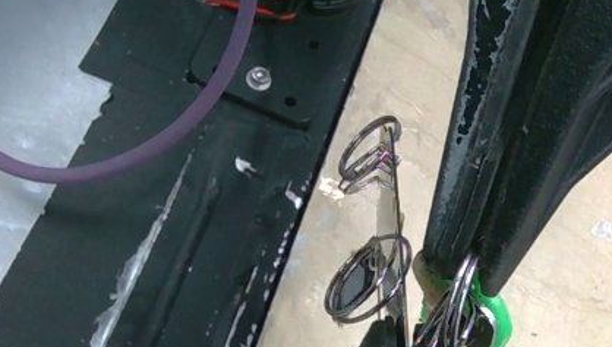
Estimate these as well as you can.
For this image, determine the depth of the spot at pixel (529,73). I need it in centimetres. Roughly is fine. Leave out the unit. 10
Which is the closer of the two, the spot at pixel (366,21) or the spot at pixel (193,273)? spot at pixel (193,273)
How far away from the viewer does the spot at pixel (419,230) sit, in centimetres? Roughly is fine. Leave out the unit. 35
Tell me if the spot at pixel (498,286) is farther away than the spot at pixel (35,100). No
what is distance of the spot at pixel (243,100) to the camera
I need it in centimetres. Roughly is fine. Leave out the unit. 35
What's the straight distance from the spot at pixel (35,100) over to the spot at pixel (193,273), in centimetres? Roughly is fine. Leave out the unit. 11
Calculate the distance from the spot at pixel (243,100) to the spot at pixel (498,286). I need it in centimetres. Roughly is fine. Leave out the unit. 25
